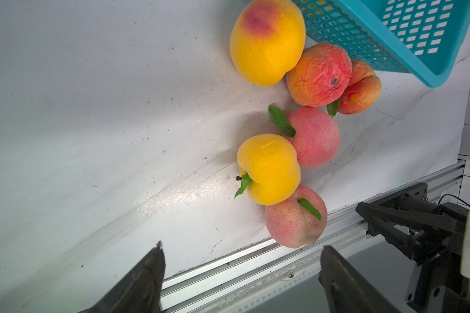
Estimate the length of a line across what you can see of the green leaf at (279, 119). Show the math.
Real span ≈ 5.3 cm
Edges: (269, 105), (292, 137)
Apparent span = √((292 − 269)² + (137 − 105)²) = 39 px
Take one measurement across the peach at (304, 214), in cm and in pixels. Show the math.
Real span ≈ 7.9 cm
Edges: (272, 236), (324, 202)
Apparent span = √((324 − 272)² + (236 − 202)²) = 62 px
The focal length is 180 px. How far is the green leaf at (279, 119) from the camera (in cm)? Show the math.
Depth = focal length × real span / apparent span = 180 × 5.3 / 39 = 24.5 cm
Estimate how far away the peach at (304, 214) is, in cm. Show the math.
Depth = focal length × real span / apparent span = 180 × 7.9 / 62 = 22.9 cm
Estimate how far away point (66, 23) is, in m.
0.163
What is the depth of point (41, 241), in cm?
18.3
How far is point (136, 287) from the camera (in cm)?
7.2
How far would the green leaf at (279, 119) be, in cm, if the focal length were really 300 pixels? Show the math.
Depth = focal length × real span / apparent span = 300 × 5.3 / 39 = 40.8 cm
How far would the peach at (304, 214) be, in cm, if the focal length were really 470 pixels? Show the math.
Depth = focal length × real span / apparent span = 470 × 7.9 / 62 = 59.9 cm
